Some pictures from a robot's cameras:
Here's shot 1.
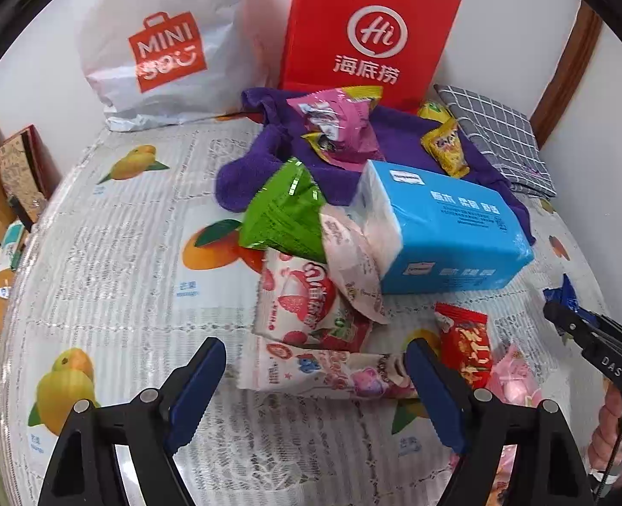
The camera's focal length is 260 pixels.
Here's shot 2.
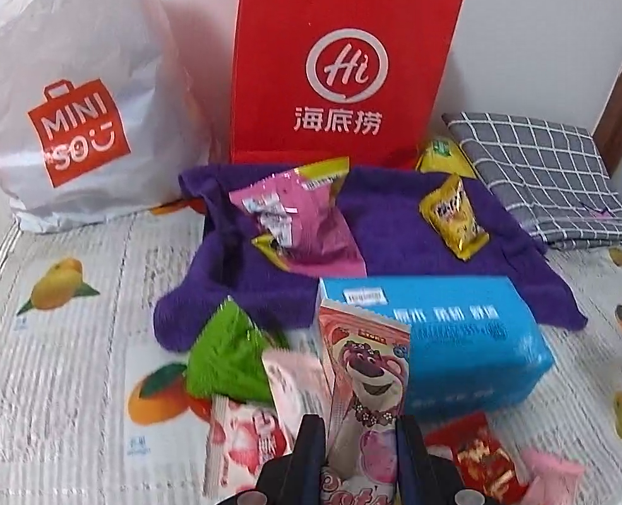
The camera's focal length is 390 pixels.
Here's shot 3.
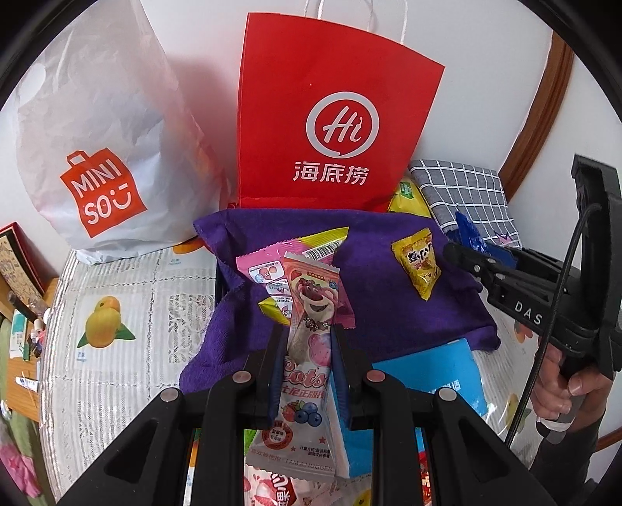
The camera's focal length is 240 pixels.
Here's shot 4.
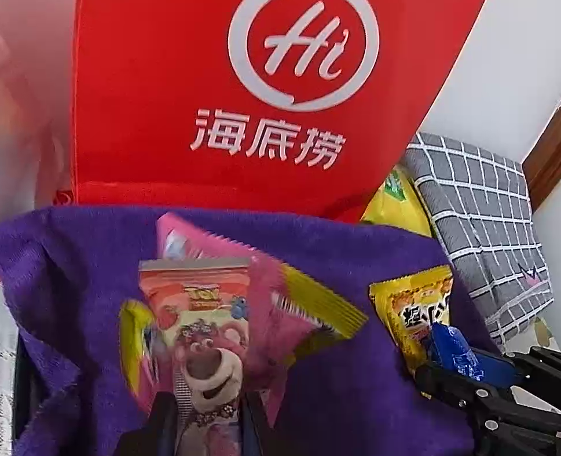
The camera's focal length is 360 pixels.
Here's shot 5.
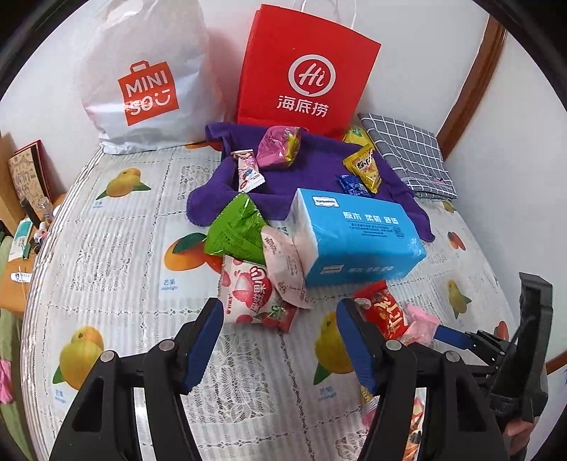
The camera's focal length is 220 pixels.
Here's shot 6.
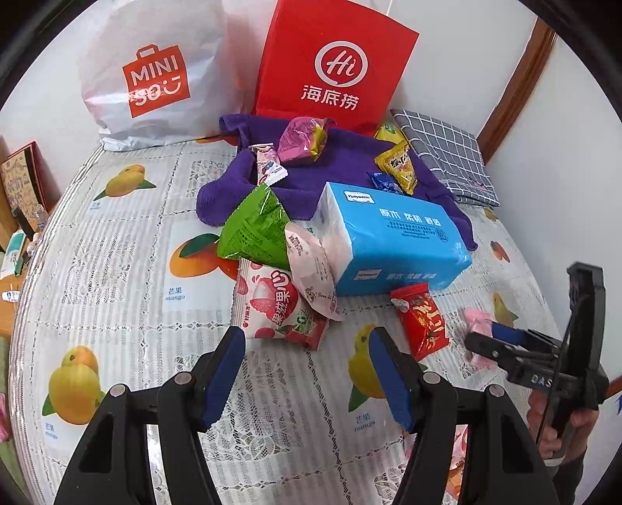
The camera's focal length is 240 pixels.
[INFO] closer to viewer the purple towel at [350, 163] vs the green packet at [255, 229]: the green packet
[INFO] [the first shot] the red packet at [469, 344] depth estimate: 147 millimeters
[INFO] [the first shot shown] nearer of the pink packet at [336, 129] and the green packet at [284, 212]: the green packet
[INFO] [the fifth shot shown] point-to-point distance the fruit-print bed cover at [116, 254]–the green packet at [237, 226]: 139 millimeters
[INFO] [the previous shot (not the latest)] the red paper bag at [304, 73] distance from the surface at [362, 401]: 455 millimeters
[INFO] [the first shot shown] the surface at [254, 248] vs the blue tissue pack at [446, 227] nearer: the blue tissue pack at [446, 227]
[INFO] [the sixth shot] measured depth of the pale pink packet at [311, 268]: 169 millimeters
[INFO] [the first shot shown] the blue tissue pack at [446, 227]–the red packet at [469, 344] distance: 82 millimeters
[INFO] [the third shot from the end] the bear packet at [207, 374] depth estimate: 107 millimeters
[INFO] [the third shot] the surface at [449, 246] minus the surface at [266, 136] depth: -53 millimeters
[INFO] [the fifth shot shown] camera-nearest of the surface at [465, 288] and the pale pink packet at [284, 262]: the pale pink packet at [284, 262]
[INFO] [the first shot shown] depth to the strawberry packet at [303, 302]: 152 millimeters
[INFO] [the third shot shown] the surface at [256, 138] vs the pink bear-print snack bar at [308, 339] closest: the pink bear-print snack bar at [308, 339]
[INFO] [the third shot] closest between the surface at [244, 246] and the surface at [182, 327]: the surface at [182, 327]
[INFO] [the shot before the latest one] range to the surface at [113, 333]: 142 millimeters
